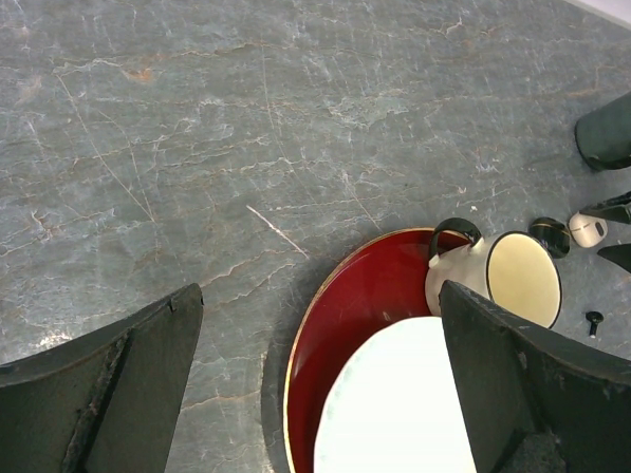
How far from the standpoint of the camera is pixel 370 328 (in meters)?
0.364

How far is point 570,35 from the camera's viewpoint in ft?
1.998

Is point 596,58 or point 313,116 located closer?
point 313,116

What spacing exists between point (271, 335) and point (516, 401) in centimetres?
26.2

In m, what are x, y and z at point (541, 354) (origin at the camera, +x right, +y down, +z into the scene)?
(0.046, 0.024, 0.082)

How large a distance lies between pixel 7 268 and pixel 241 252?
0.512 ft

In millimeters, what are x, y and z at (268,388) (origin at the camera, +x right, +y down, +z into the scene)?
(-37, 120, 325)

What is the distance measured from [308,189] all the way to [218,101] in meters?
0.107

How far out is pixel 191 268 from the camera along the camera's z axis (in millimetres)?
320

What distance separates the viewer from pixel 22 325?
0.270 metres

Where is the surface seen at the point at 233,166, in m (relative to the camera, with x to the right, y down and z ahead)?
(-0.069, -0.059, 0.350)

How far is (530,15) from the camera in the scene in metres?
0.575

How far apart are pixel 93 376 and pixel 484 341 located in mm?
92

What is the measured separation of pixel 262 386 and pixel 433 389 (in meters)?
0.154

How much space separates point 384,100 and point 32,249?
0.339 m

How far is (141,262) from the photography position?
1.004 feet

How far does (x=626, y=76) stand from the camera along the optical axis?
2.146ft

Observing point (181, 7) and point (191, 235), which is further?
point (181, 7)

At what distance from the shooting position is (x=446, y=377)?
0.367 meters

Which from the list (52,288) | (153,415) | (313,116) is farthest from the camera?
(313,116)

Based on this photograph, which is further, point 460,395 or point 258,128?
point 258,128

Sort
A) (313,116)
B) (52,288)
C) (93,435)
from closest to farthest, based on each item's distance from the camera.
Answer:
(93,435), (52,288), (313,116)

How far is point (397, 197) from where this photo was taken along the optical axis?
16.31 inches
